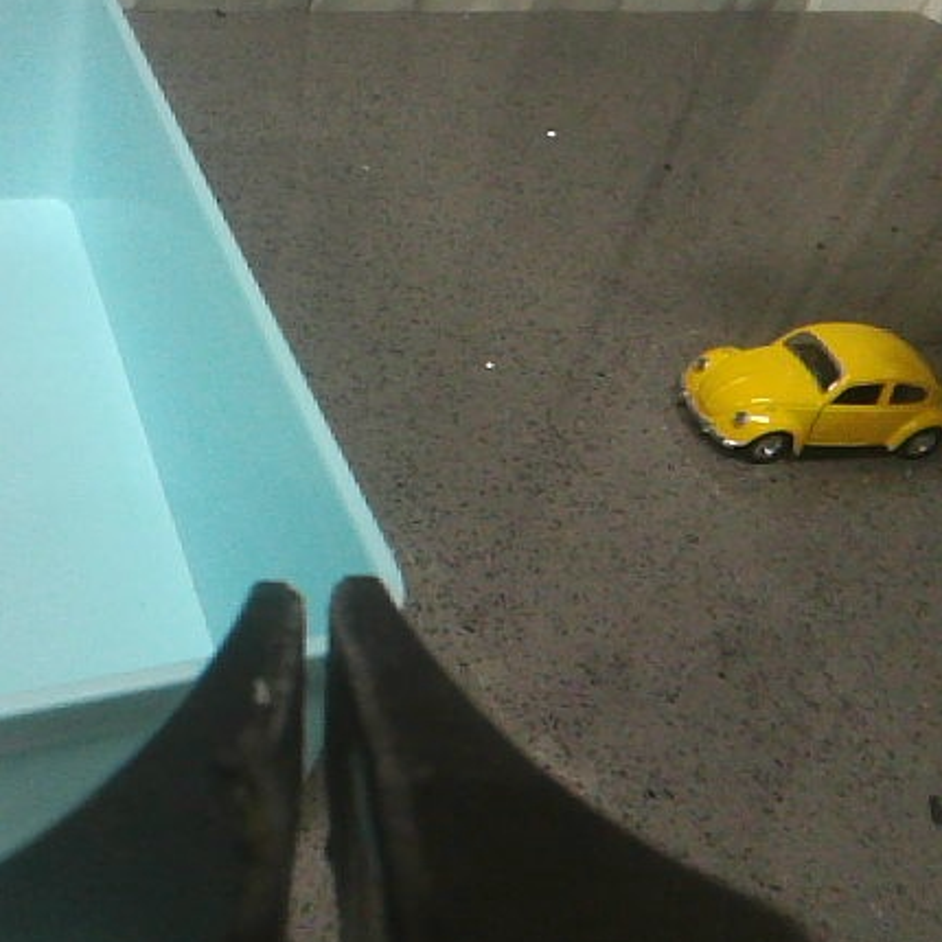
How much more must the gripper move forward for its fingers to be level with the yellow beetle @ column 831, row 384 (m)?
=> 0.287 metres
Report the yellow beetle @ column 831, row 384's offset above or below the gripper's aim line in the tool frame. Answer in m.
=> down 0.066 metres
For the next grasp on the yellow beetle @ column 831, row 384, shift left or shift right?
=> right
